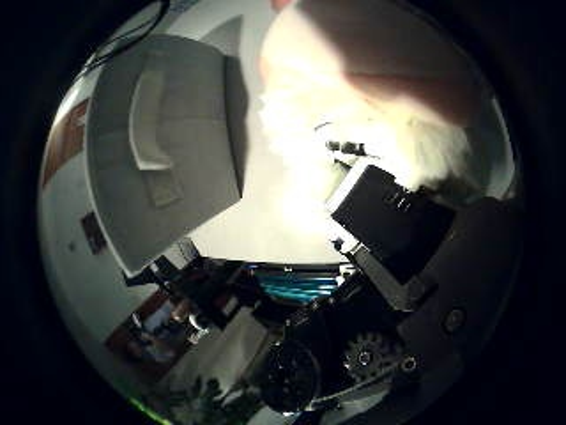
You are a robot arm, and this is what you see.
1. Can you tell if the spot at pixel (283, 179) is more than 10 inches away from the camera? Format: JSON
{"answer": false}
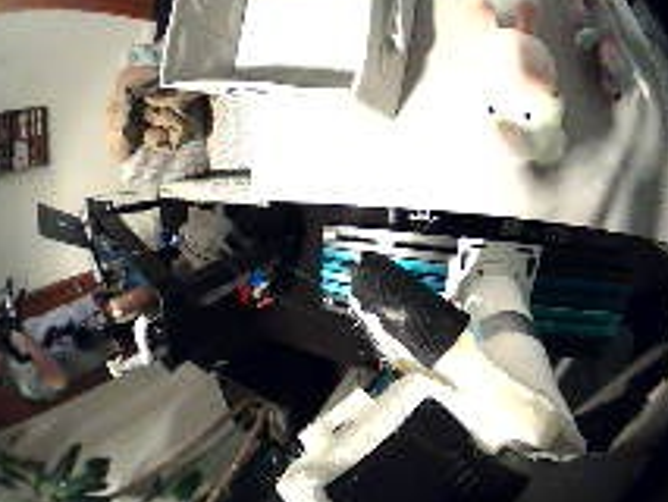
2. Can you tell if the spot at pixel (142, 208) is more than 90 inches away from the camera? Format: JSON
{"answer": false}
